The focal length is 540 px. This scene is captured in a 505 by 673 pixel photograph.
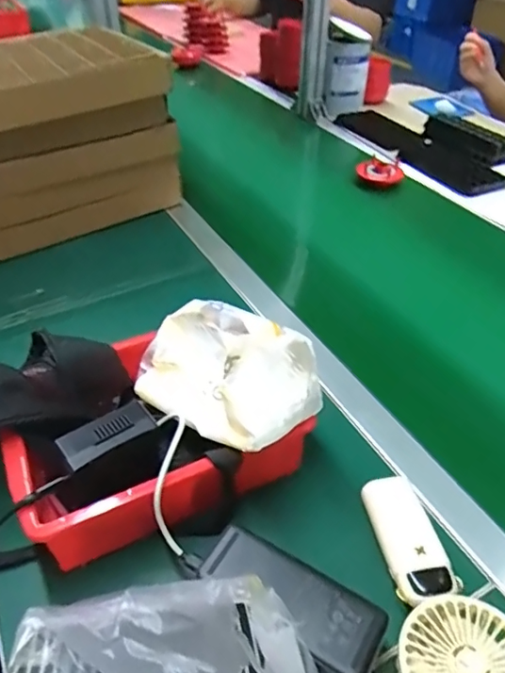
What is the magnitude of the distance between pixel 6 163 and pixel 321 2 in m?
0.880

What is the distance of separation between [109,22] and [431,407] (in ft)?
4.143

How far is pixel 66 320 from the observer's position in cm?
68.2

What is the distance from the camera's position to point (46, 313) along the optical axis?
67.8 centimetres

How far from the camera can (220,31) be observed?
6.356ft

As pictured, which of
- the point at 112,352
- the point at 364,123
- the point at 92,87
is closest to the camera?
the point at 112,352

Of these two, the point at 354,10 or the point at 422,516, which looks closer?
the point at 422,516

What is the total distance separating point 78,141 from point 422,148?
71.4cm

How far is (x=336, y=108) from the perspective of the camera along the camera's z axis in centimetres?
132.9

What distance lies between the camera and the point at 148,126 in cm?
81.7

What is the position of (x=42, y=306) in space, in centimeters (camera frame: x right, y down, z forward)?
(-26.7, -3.8, 68.3)

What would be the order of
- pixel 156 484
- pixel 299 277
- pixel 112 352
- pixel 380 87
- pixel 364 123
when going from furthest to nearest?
pixel 299 277
pixel 380 87
pixel 364 123
pixel 112 352
pixel 156 484

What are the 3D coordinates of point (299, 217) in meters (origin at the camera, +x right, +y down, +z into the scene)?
(0.134, -0.343, 1.539)

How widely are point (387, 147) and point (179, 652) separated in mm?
1079

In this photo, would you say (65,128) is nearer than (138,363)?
No

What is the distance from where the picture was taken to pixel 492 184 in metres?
0.988

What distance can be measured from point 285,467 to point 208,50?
72.90 inches

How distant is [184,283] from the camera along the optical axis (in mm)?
744

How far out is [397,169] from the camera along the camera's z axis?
100.0 cm

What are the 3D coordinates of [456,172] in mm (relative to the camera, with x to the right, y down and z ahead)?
(392, -314, 1030)

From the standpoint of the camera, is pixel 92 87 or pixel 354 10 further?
pixel 354 10

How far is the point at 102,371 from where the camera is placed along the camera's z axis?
0.502 metres

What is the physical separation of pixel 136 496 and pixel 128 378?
14.5 cm
